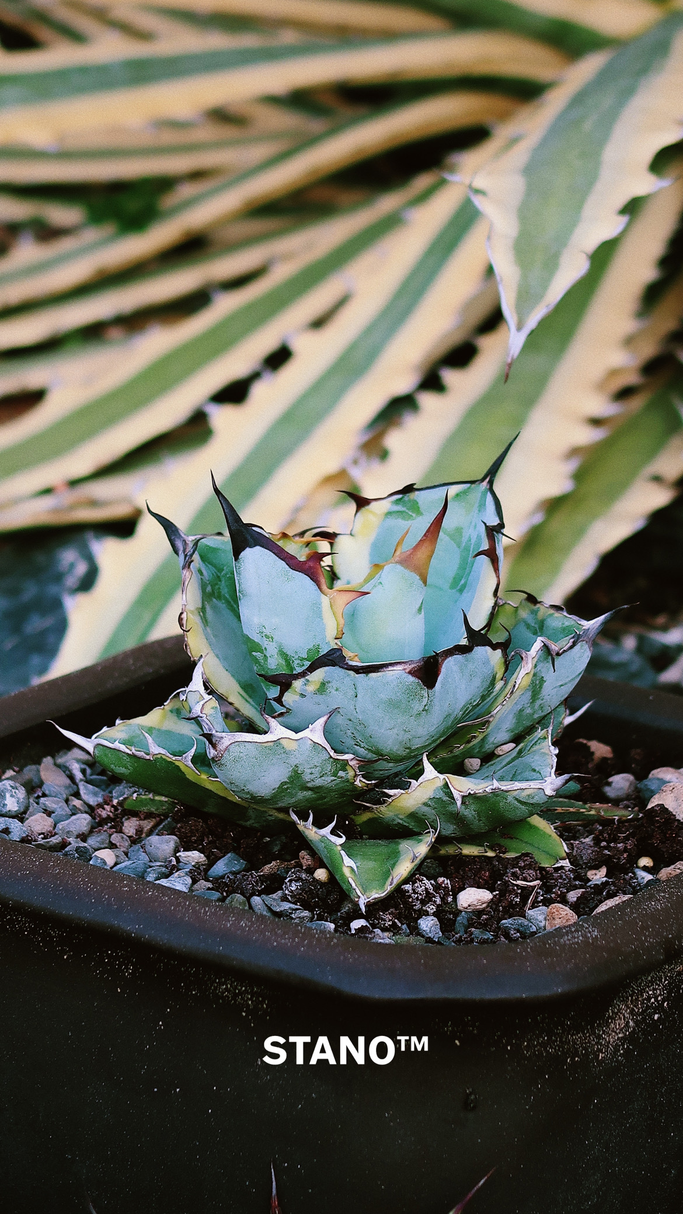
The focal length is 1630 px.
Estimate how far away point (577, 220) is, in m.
0.52
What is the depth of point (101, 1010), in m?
0.37
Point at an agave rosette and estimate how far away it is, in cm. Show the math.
Position in the image: (363, 683)
Endpoints: (94, 737), (586, 660)
Span in pixels = sqrt((586 - 94)^2 + (737 - 660)^2) = 498 px
Physical span: about 12.0 cm
Distance from the camera = focal length * physical span / span in pixels = 1630 * 12.0 / 498 = 39.3 cm
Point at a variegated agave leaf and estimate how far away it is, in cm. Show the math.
Position in the image: (170, 760)
Endpoints: (61, 731), (285, 821)
Span in pixels = sqrt((285 - 61)^2 + (821 - 731)^2) = 241 px
Physical span: about 6.0 cm
Distance from the camera = focal length * physical span / span in pixels = 1630 * 6.0 / 241 = 40.6 cm
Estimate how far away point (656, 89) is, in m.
0.56
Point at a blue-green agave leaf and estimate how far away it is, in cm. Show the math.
Position in the image: (393, 700)
Endpoints: (288, 717), (502, 680)
Span in pixels = sqrt((502 - 288)^2 + (717 - 680)^2) = 217 px
Physical span: about 5.0 cm
Distance from the camera = focal length * physical span / span in pixels = 1630 * 5.0 / 217 = 37.6 cm
